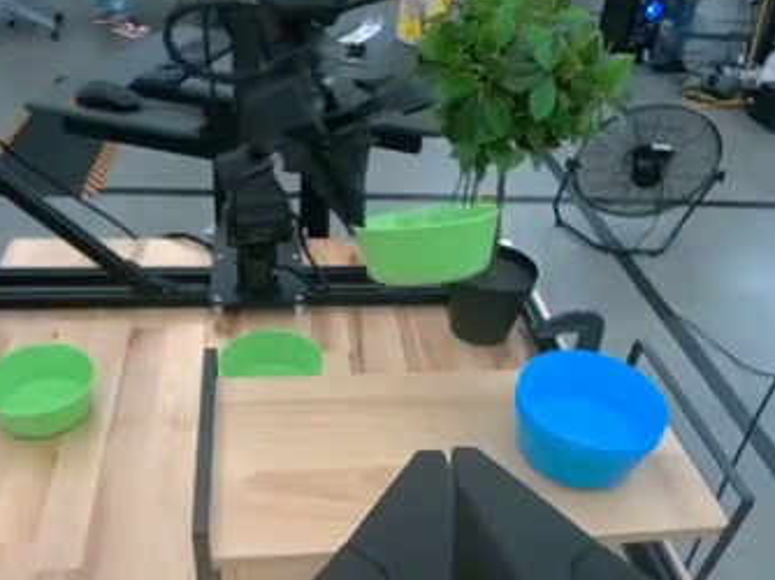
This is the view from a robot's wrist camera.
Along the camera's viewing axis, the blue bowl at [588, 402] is 631 mm out.
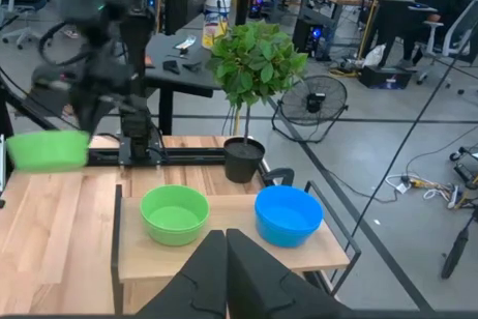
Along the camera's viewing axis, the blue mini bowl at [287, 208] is 631 mm out.
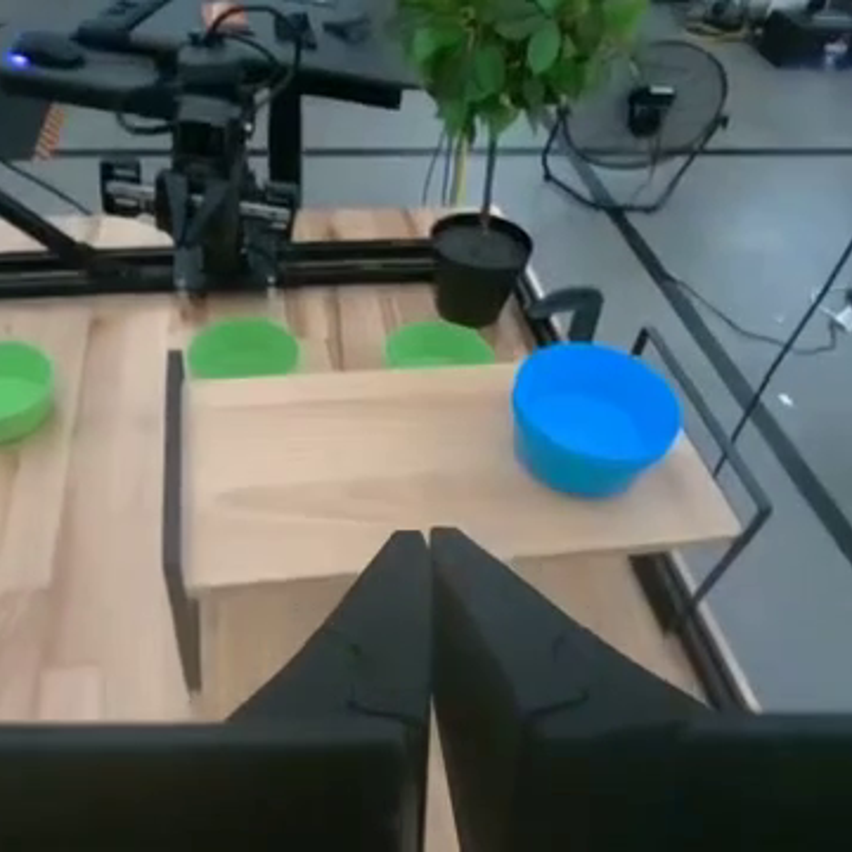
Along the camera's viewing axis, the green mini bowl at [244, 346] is 837 mm out.
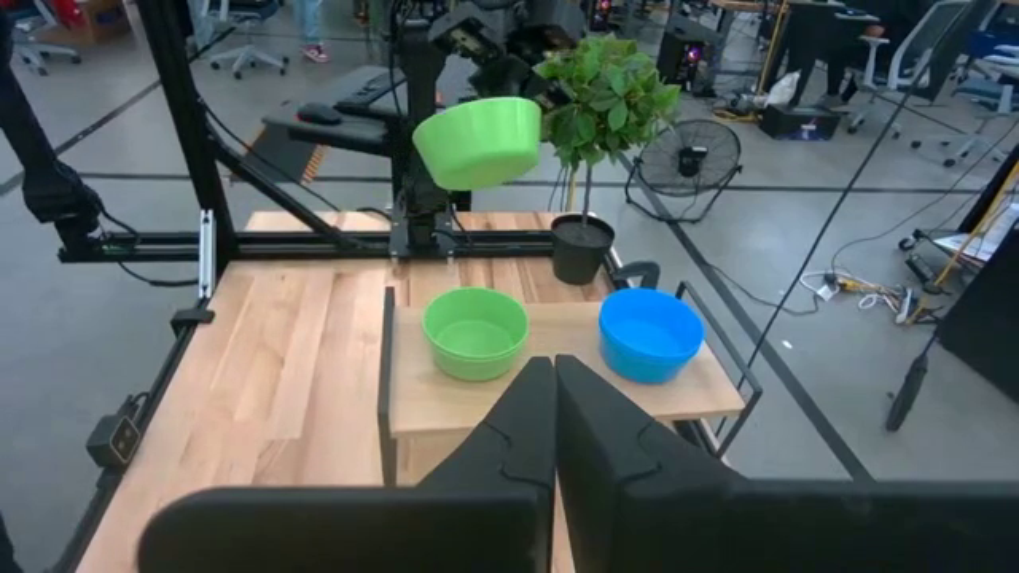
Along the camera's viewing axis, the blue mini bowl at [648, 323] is 631 mm out.
